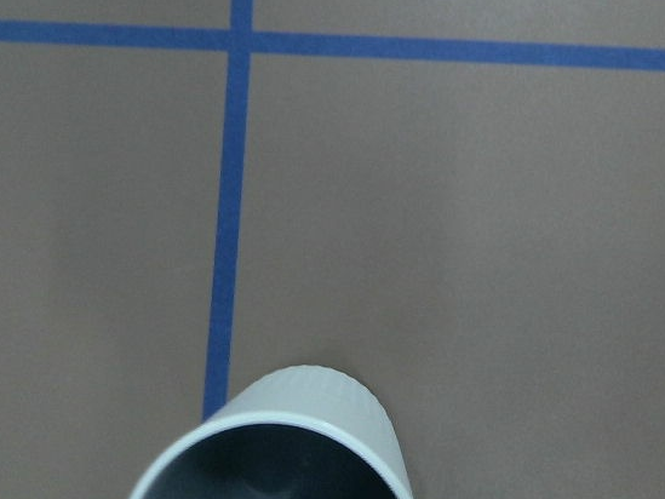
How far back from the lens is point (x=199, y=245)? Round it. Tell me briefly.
Point (x=199, y=245) is at a depth of 10 in.
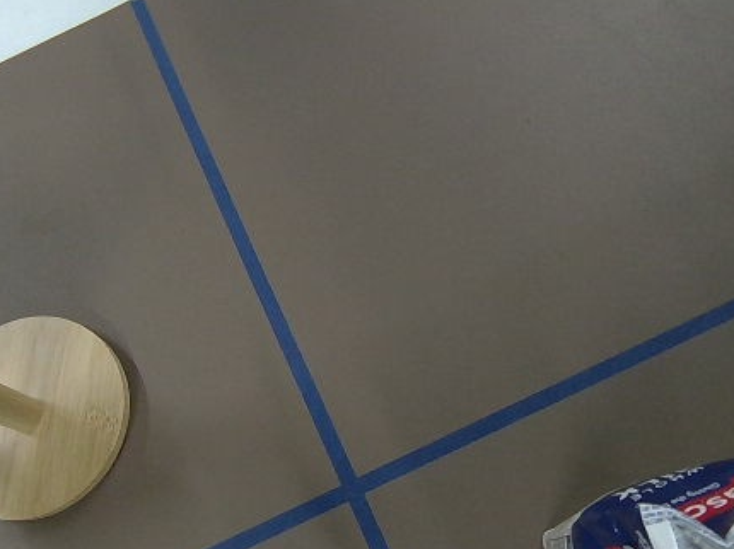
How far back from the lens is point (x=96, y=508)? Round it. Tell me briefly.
Point (x=96, y=508) is at a depth of 18 in.
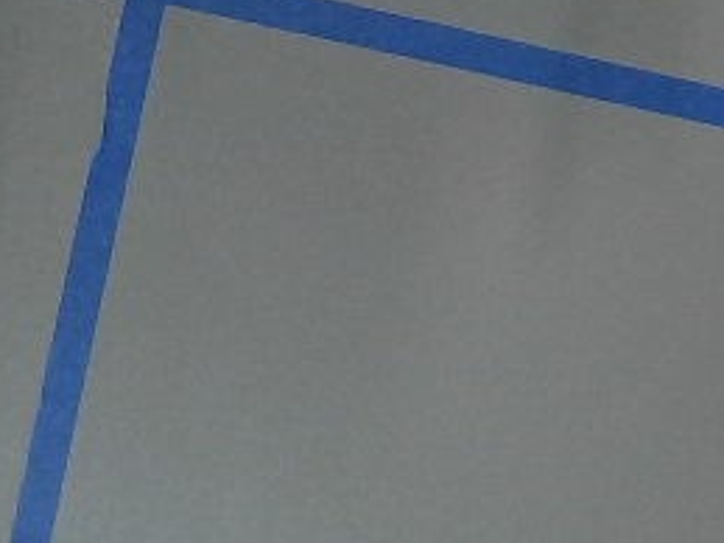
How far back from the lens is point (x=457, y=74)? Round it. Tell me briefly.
Point (x=457, y=74) is at a depth of 13 in.
